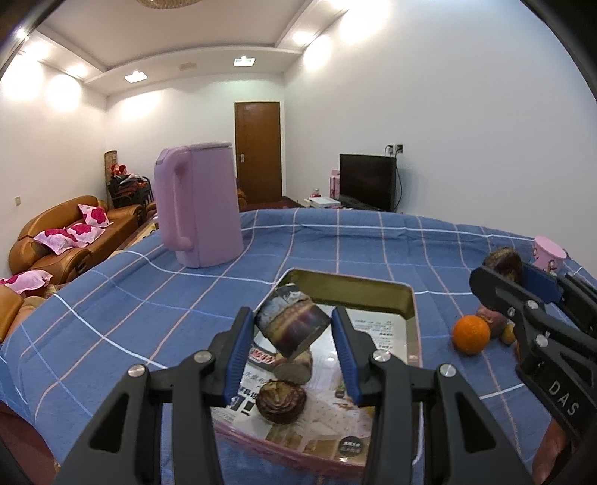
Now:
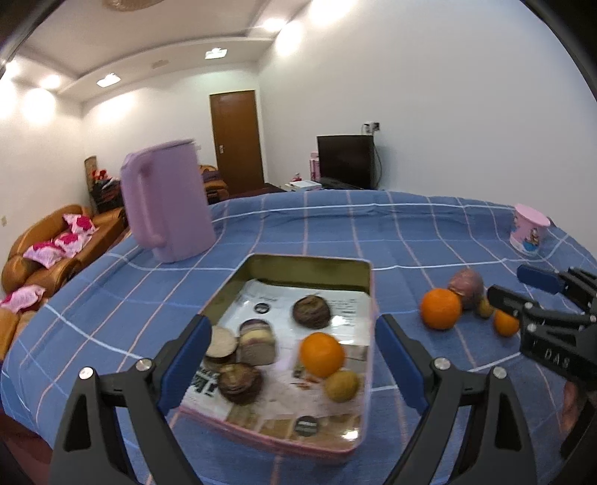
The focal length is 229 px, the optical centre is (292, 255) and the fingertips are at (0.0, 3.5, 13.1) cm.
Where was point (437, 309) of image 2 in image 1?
[469, 335]
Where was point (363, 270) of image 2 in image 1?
[404, 293]
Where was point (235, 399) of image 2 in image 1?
[277, 418]
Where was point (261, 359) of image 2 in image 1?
[300, 378]
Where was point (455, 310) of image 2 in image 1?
[484, 336]
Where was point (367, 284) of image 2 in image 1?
[406, 307]
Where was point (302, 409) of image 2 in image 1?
[346, 429]
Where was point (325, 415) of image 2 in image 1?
[368, 435]
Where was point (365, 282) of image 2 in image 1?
[403, 305]
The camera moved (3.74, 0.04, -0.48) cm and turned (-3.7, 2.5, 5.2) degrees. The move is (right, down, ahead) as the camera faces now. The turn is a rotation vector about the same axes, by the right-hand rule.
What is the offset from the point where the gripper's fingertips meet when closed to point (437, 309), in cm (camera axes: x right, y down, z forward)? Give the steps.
Same point in image 1: (469, 335)
Lens distortion: too large to triangulate
Depth ≈ 18.7 cm
Right of the camera ≈ 14.4 cm
Down from the camera ≈ 5.3 cm
Offset = (right, down, depth) − fingertips = (14.4, 5.3, 18.7) − (0.0, 3.5, 13.1) = (14.4, 1.8, 5.6) cm
Would the fingertips close on that exact spot? no
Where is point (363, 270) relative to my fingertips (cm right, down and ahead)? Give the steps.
Same point in image 1: (404, 293)
Lens distortion: too large to triangulate
Depth ≈ 24.6 cm
Right of the camera ≈ 8.0 cm
Down from the camera ≈ 1.7 cm
Offset = (right, down, depth) − fingertips = (8.0, 1.7, 24.6) − (0.0, 3.5, 13.1) = (8.0, -1.8, 11.5) cm
Would the fingertips close on that exact spot? no
